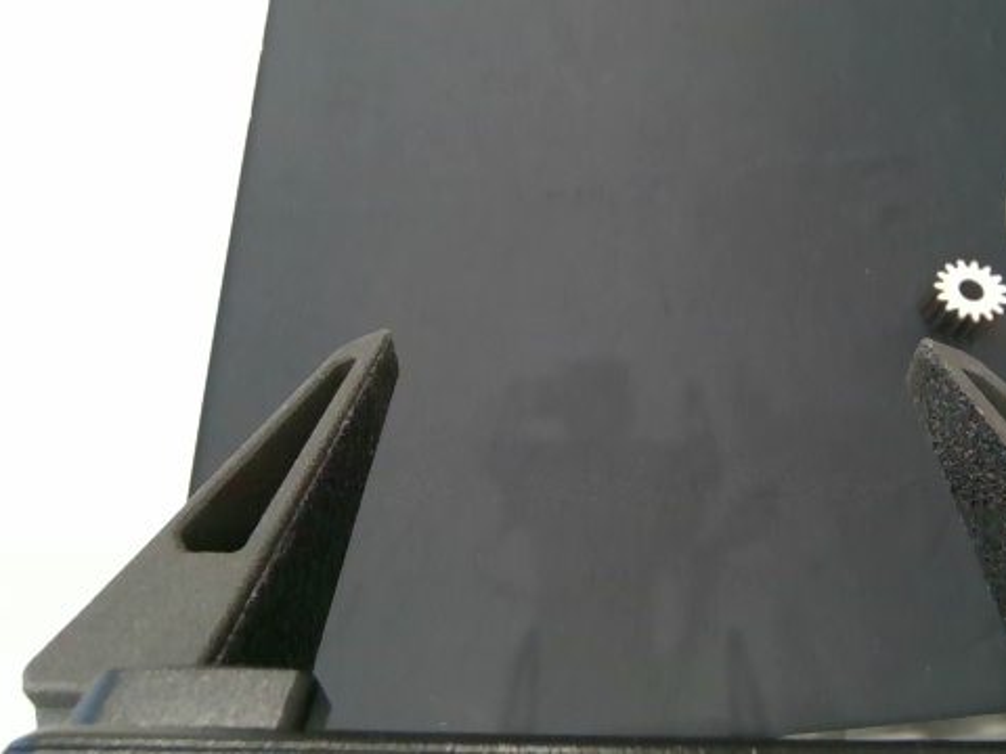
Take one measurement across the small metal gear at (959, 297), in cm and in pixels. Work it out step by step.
Physical size ≈ 4.0 cm
Opposite edges: (934, 285), (998, 315)
Size in the image = √((998 − 934)² + (315 − 285)²) = 71 px
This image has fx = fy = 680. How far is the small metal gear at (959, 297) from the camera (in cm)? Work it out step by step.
Depth = focal length × physical size ÷ size in the image = 680 × 4.0 ÷ 71 = 38.3 cm
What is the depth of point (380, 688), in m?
0.352
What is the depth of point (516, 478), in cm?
39.5
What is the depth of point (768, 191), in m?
0.473
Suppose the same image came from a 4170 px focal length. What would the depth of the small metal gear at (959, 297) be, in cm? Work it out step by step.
Depth = focal length × physical size ÷ size in the image = 4170 × 4.0 ÷ 71 = 234.9 cm
